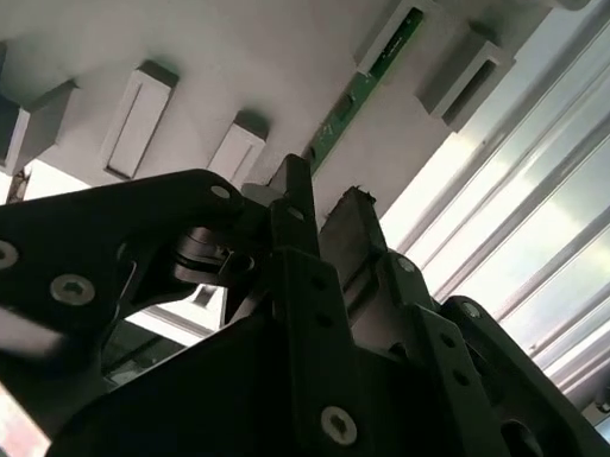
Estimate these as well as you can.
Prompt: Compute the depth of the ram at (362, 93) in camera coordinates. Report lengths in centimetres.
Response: The camera is 19.8 centimetres from the ram at (362, 93).

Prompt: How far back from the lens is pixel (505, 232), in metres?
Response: Close to 0.258 metres.

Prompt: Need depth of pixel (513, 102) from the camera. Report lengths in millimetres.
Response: About 220 millimetres.

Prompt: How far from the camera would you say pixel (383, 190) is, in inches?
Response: I'd estimate 9.4 inches.

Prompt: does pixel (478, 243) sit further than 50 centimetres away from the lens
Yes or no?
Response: No

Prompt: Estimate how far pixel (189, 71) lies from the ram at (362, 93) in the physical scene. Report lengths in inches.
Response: Around 3.0 inches.

